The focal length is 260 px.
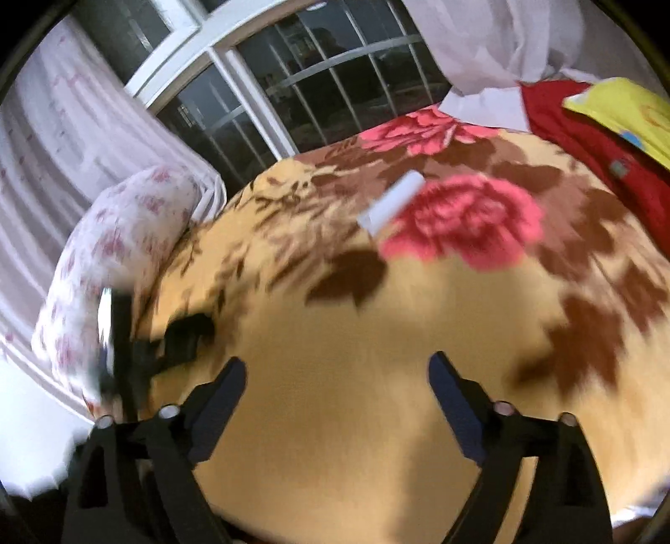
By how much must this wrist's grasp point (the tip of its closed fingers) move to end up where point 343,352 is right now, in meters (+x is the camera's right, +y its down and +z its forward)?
(0.005, 0.021, 0.106)

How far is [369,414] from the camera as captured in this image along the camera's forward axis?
0.171 metres

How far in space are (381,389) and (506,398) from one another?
0.308 ft

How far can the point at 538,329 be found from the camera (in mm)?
149

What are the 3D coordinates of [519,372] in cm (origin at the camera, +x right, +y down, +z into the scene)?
(12.4, 5.6, 13.7)

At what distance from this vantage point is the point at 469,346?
0.577 ft

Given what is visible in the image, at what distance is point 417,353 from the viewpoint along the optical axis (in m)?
0.196

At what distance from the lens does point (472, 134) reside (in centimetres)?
35.5

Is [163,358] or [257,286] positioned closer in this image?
[163,358]

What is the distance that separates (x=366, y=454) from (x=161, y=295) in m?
0.548

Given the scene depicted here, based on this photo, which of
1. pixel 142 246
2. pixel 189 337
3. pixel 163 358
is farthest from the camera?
pixel 142 246

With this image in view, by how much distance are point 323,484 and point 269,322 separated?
0.209 metres

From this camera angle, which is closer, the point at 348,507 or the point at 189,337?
the point at 348,507

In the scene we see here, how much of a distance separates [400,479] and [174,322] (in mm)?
311

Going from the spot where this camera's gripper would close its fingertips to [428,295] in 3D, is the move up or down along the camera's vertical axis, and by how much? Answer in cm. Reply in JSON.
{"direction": "up", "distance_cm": 3.1}

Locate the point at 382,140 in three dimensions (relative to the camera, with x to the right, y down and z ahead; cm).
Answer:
(9.9, -32.7, 48.9)

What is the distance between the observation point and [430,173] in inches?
13.87

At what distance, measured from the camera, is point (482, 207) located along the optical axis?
0.871ft

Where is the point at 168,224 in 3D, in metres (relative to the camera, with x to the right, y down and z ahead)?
(-0.452, -0.174, 0.565)

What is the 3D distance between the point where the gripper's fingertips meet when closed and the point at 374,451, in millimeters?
78

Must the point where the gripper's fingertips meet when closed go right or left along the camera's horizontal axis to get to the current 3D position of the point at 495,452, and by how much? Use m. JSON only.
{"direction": "right", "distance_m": 0.042}

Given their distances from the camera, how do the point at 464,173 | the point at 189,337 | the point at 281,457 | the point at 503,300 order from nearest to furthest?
the point at 281,457 < the point at 503,300 < the point at 189,337 < the point at 464,173

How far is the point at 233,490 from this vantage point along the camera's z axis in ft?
0.516

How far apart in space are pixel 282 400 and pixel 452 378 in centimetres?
16.8

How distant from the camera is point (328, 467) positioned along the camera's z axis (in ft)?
0.491

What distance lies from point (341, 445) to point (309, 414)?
40 mm

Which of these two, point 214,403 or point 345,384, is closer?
point 214,403
